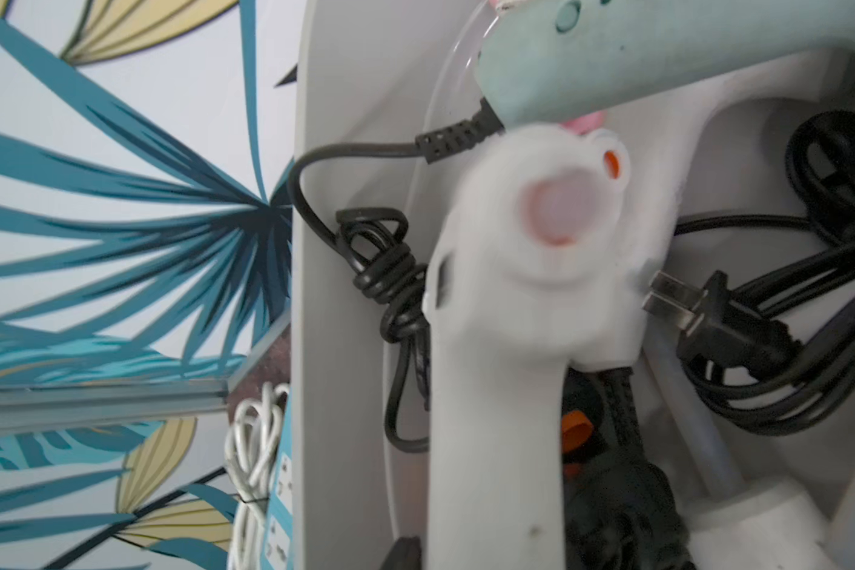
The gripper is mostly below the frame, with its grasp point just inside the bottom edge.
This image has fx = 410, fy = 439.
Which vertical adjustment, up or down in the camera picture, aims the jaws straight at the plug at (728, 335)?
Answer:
up
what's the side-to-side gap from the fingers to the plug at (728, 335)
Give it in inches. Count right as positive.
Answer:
+3
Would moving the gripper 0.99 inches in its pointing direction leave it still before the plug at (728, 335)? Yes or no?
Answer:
yes
